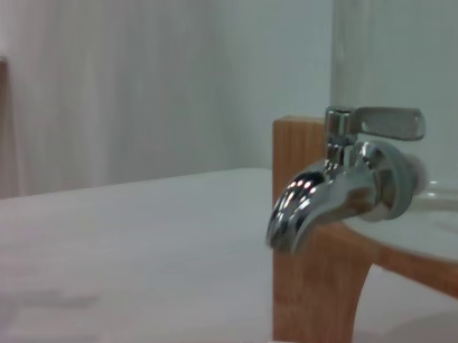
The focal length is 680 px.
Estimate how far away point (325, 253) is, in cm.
35.9
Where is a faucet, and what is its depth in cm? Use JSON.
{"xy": [368, 181], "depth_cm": 27.1}
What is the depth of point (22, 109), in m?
1.85
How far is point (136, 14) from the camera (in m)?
1.13
